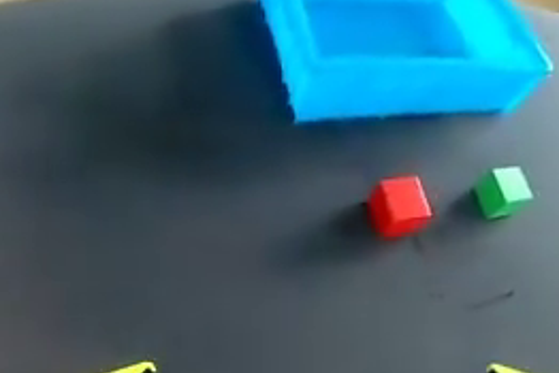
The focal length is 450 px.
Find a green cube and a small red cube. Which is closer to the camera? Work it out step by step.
Green cube: pixel (504, 188), depth: about 31.7 cm
Small red cube: pixel (400, 209), depth: about 28.8 cm
Comparison: 28.8 < 31.7
Closer: small red cube
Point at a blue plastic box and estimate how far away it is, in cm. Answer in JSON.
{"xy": [387, 28], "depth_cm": 40.6}
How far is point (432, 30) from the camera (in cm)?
42.3
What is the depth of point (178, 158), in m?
0.30
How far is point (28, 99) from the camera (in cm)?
29.3
